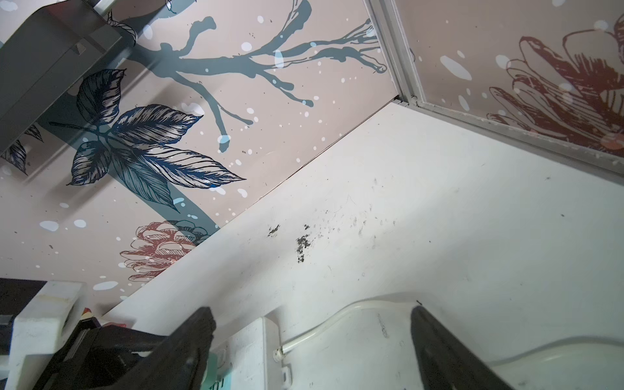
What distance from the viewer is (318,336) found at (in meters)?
0.23

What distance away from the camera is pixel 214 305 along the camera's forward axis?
0.36 metres

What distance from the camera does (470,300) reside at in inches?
7.03

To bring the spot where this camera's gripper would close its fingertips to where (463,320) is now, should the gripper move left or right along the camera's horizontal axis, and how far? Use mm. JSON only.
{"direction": "right", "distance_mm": 121}

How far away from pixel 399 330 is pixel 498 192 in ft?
0.53

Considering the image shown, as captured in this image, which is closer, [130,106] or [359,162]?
[359,162]

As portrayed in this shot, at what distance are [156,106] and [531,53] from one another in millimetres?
598

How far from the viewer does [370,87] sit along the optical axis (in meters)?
0.50

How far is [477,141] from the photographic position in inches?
10.95

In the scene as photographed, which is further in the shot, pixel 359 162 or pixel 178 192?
pixel 178 192

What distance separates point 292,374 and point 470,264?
196mm

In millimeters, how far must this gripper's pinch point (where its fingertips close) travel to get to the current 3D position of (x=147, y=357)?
56

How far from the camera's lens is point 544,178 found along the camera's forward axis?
0.21 m

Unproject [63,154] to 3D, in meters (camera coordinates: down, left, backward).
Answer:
(-0.074, 0.524, -0.462)

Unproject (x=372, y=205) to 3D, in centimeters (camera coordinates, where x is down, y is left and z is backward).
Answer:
(1.9, -8.7, -30.8)

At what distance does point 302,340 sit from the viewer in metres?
0.23

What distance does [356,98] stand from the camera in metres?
0.51

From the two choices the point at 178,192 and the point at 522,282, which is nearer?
the point at 522,282

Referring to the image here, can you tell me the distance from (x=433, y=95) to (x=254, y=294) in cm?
49.0

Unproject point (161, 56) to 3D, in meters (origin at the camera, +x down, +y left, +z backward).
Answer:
(-0.241, 0.285, -0.416)

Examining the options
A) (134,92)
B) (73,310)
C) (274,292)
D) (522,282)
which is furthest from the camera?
(134,92)

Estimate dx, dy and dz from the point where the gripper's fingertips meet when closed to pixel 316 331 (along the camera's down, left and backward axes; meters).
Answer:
(0.089, -0.007, -0.139)

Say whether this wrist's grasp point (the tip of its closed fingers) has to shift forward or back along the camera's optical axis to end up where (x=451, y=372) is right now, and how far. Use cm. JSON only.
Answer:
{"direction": "back", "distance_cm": 2.8}

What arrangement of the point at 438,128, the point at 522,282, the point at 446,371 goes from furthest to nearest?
the point at 438,128 → the point at 522,282 → the point at 446,371

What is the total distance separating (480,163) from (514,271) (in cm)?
12.7

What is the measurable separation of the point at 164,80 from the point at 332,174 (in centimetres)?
37.7

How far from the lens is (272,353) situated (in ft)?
0.75
